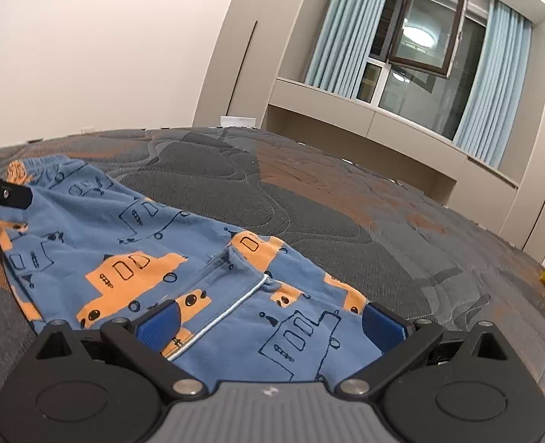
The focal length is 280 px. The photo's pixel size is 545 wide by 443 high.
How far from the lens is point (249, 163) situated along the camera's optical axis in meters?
0.647

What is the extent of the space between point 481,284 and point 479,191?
1.507 metres

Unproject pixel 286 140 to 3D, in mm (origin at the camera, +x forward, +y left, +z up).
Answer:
(1289, -66, 379)

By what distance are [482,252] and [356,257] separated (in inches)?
23.59

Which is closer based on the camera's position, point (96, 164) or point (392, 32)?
point (96, 164)

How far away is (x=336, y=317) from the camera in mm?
209

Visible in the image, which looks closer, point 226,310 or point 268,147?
point 226,310

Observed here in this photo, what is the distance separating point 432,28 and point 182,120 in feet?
7.568

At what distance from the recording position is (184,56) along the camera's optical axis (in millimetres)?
1633

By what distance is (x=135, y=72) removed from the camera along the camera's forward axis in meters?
1.351

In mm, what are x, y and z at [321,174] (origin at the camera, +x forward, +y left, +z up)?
(803, -142, 135)

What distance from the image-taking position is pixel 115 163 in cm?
41.0

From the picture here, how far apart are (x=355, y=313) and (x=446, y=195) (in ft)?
6.072

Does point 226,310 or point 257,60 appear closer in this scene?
point 226,310

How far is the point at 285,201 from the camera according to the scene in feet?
1.583

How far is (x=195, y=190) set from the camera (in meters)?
0.404

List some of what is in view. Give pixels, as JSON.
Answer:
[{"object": "window", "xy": [418, 46]}]

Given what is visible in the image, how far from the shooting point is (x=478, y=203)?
1.560 metres
